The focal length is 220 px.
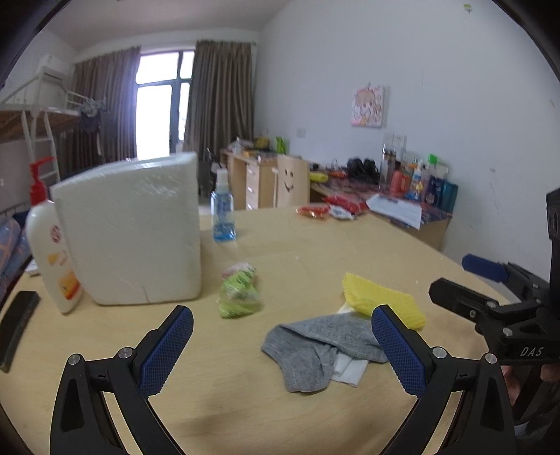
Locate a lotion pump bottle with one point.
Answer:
(49, 252)

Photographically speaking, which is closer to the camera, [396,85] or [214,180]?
[396,85]

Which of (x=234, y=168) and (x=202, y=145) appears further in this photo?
(x=202, y=145)

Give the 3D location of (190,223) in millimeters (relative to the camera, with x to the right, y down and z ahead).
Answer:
(-93, -21, 205)

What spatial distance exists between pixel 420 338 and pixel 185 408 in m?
0.17

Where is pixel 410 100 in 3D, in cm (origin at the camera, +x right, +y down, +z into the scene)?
(73.6, -81.8, 86.7)

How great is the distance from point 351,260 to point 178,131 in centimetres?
365.9

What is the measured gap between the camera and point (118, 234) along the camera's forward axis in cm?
17.4

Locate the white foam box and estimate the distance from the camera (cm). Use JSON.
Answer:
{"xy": [133, 231], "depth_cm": 18.0}

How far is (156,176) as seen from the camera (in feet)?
0.55

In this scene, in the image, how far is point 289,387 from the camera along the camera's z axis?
15.0cm

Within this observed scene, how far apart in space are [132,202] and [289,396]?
0.23 meters

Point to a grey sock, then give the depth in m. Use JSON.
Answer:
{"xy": [315, 347], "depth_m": 0.181}

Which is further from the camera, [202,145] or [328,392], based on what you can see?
[202,145]

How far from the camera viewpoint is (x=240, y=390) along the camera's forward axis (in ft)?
0.49

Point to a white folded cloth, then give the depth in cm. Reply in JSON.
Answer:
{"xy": [348, 371], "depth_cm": 16.8}

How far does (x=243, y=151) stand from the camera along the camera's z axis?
7.864 feet

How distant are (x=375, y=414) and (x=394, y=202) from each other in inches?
31.73

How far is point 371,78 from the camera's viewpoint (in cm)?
105.1

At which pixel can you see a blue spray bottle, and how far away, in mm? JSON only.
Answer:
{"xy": [222, 210], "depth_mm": 364}

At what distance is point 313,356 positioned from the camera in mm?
171

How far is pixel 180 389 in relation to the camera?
139mm

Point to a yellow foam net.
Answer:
(382, 301)
